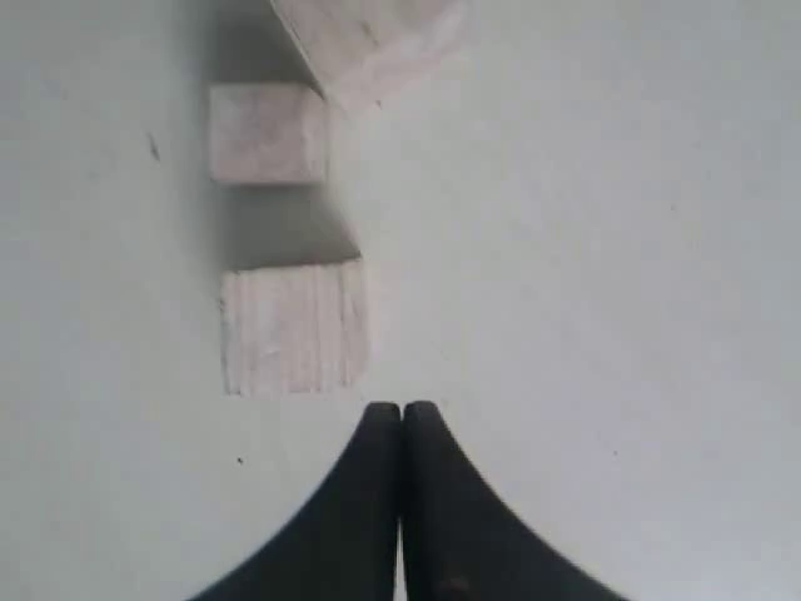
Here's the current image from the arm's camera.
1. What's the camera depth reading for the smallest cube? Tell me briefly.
Approximately 24.1 cm.
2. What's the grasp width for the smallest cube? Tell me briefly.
5.0 cm or so.
